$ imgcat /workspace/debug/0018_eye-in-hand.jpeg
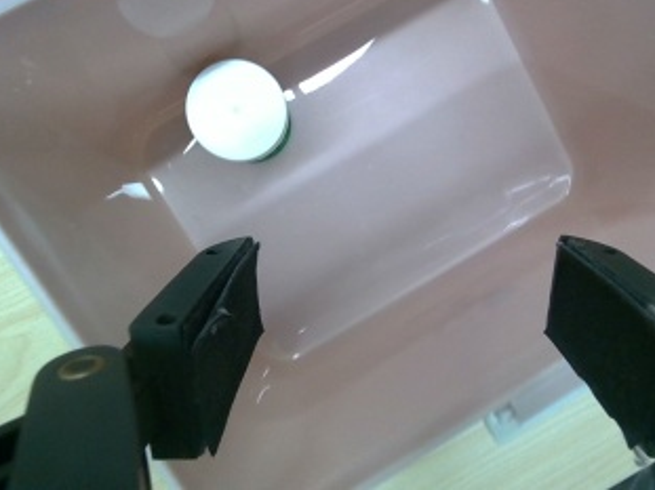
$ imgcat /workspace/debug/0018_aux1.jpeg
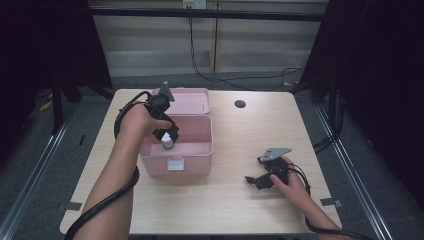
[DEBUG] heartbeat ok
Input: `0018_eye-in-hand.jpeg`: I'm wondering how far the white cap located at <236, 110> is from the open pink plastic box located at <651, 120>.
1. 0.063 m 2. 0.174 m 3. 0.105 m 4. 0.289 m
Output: 2
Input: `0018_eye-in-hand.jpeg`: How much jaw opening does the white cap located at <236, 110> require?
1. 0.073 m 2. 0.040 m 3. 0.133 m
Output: 2
